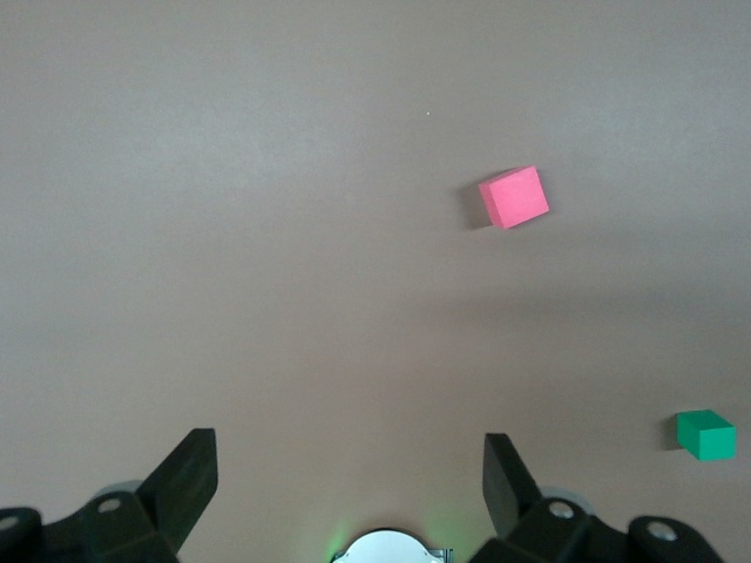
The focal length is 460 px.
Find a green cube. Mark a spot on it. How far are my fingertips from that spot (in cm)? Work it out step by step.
Where the fingertips would meet: pixel (350, 458), depth ≈ 16.4 cm
Green cube: pixel (705, 433), depth ≈ 63.2 cm
Forward = object depth - fingertip depth = 63.2 - 16.4 = 46.8 cm
Right of the fingertips ≈ 46.9 cm
Down from the fingertips ≈ 14.4 cm
Distance = sqrt(forward^2 + right^2 + down^2) = sqrt(46.8^2 + 46.9^2 + 14.4^2) = 67.8 cm
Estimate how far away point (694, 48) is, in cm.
56.9
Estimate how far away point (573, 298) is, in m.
0.643
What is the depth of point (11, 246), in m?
0.636
